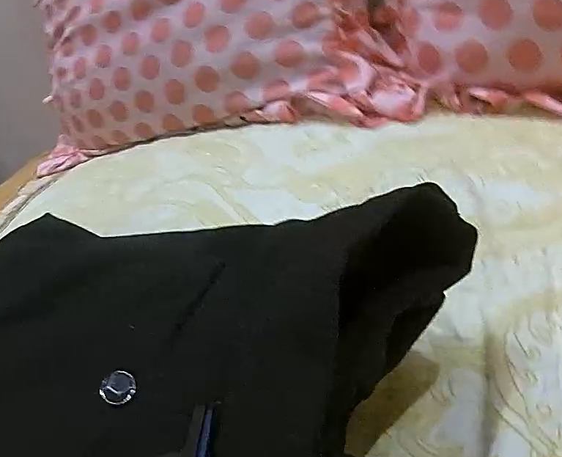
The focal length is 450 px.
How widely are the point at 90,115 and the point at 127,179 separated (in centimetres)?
16.4

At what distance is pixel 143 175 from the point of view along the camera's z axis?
0.421 meters

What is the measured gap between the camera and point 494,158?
0.266 m

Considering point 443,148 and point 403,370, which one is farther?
point 443,148

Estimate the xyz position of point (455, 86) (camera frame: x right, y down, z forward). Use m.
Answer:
(0.143, -0.121, 0.342)

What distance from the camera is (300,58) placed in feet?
1.332

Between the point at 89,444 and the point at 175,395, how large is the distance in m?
0.041

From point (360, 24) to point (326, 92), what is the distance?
3.72 inches

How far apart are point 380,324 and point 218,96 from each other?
1.213 ft

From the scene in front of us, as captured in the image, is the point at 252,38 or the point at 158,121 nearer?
the point at 252,38

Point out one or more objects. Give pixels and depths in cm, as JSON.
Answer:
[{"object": "silver button", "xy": [119, 386], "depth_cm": 16.3}]

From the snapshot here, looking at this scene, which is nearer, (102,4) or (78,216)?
(78,216)

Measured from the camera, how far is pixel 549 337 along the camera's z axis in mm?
145

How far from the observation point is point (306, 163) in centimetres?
33.0

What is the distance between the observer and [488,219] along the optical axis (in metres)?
0.217

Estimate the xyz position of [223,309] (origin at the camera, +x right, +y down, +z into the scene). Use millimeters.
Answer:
(-24, 33, 181)

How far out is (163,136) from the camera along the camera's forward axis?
1.648 feet

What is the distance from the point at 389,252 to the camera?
12.7 cm
